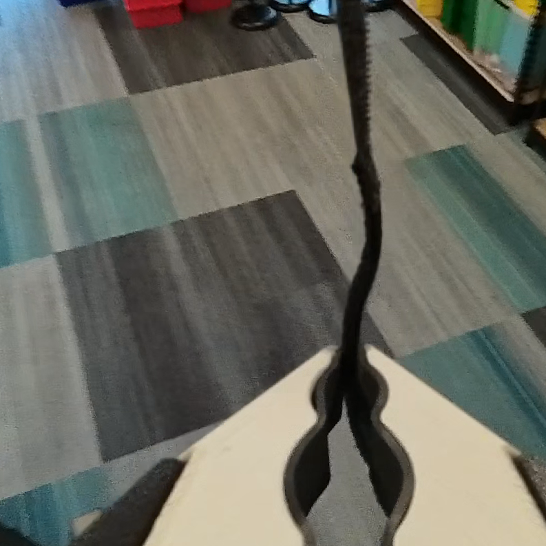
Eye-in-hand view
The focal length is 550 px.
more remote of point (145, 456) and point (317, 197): point (317, 197)
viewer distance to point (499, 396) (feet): 5.2
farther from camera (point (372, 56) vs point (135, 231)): point (372, 56)
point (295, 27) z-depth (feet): 10.8
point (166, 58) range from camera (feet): 10.4
